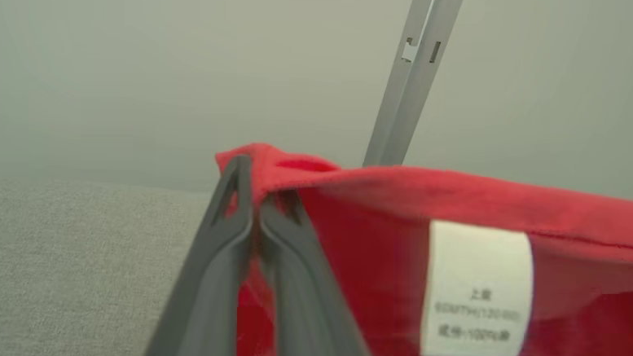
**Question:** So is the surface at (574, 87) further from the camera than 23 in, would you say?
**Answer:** Yes

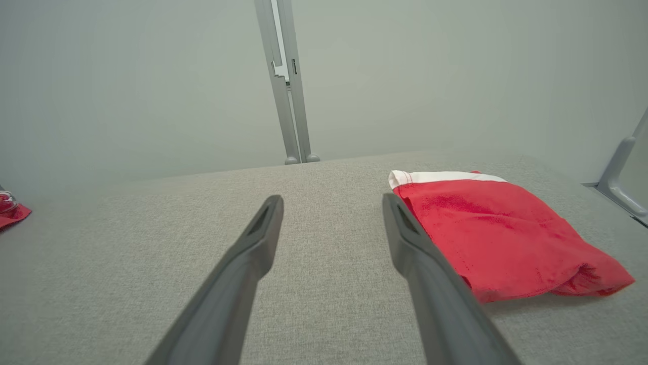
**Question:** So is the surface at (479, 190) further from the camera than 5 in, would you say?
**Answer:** Yes

